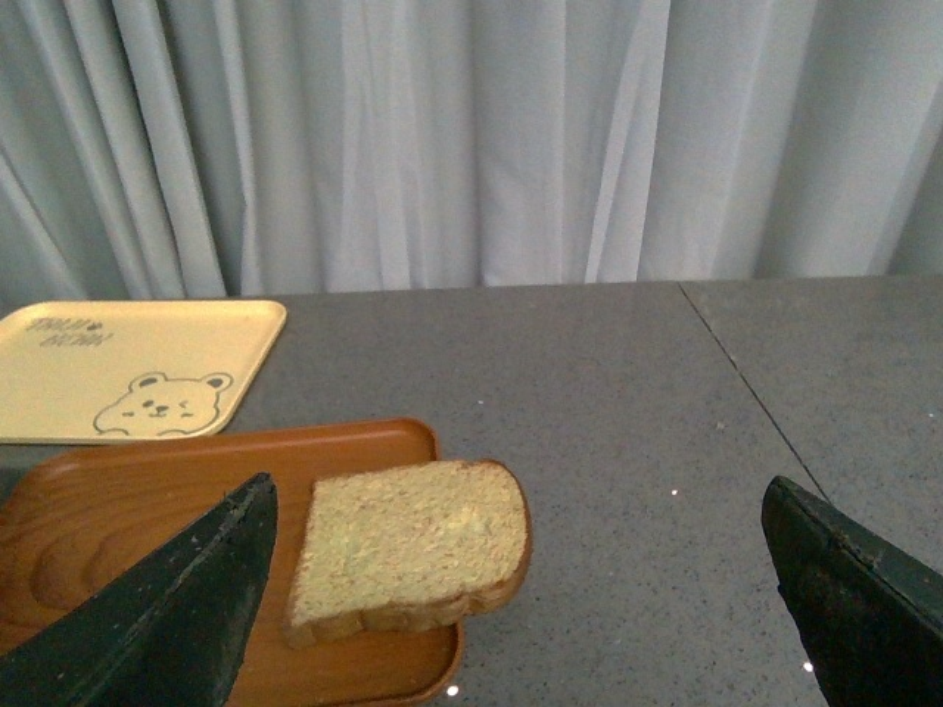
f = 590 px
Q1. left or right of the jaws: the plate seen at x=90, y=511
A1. left

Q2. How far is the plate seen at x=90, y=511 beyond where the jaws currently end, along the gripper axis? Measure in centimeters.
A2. 22.6 centimeters

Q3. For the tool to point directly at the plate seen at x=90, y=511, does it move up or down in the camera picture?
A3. down

